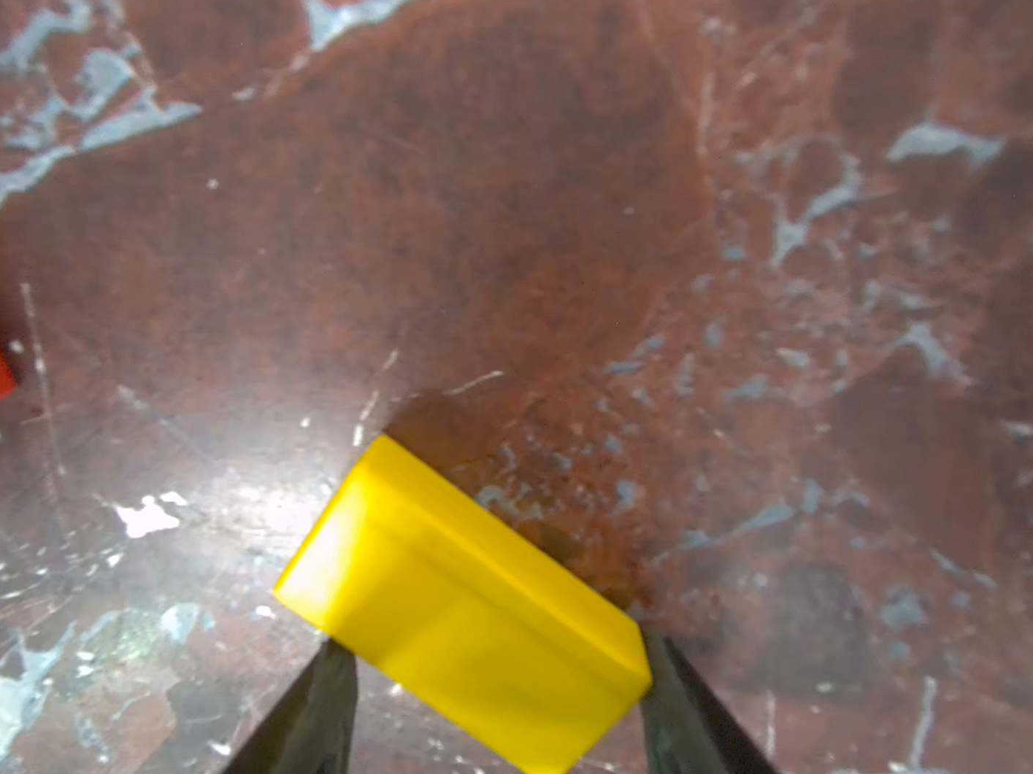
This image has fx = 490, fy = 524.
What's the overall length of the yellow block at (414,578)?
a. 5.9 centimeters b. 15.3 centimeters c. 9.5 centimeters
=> a.
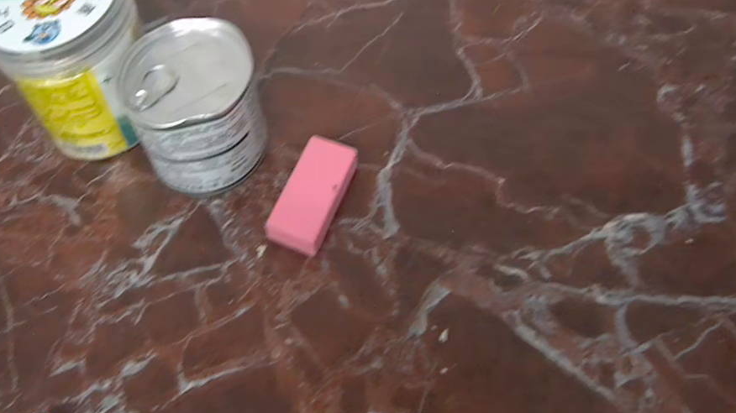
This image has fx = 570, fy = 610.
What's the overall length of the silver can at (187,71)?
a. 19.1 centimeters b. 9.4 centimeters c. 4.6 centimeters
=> b.
